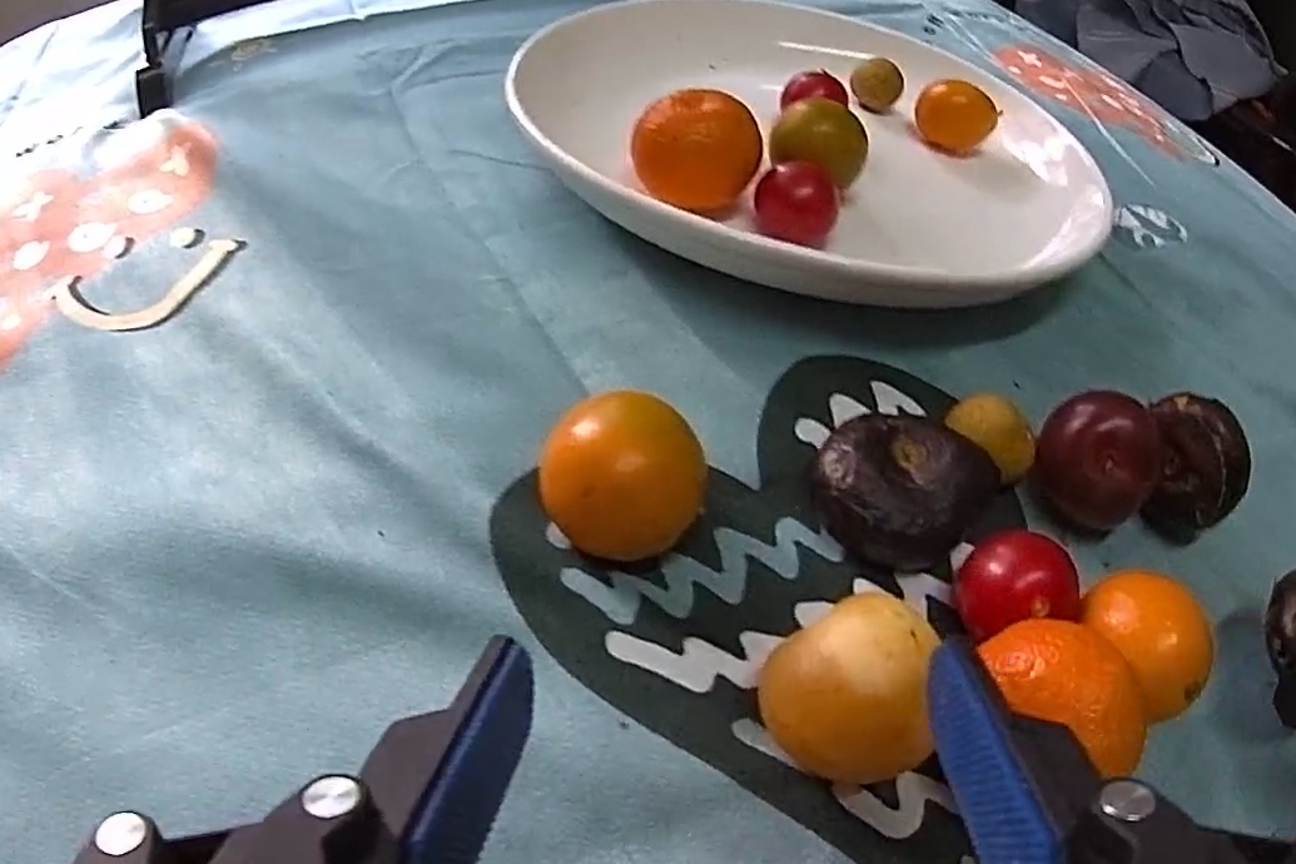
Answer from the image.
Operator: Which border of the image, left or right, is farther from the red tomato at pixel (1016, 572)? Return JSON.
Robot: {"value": "left"}
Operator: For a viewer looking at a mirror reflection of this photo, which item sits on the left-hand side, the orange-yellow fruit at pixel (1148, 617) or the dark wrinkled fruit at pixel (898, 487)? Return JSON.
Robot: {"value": "the orange-yellow fruit"}
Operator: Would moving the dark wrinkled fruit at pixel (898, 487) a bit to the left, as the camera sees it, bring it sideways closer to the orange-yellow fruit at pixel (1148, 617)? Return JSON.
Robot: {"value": "no"}
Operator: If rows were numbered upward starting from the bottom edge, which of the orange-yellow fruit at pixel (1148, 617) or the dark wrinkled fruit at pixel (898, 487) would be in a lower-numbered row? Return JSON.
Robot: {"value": "the orange-yellow fruit"}
